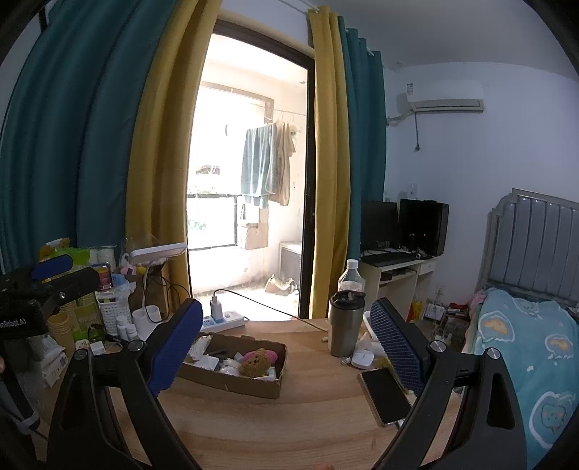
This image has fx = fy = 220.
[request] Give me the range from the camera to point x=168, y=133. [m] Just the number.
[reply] 0.651
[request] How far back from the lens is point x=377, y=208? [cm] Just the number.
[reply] 165.6
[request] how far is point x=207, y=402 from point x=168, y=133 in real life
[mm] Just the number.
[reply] 808
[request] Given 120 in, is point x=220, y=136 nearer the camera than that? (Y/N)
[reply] Y
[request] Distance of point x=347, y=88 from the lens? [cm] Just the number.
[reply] 109.8
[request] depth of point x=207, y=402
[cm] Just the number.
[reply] 33.9
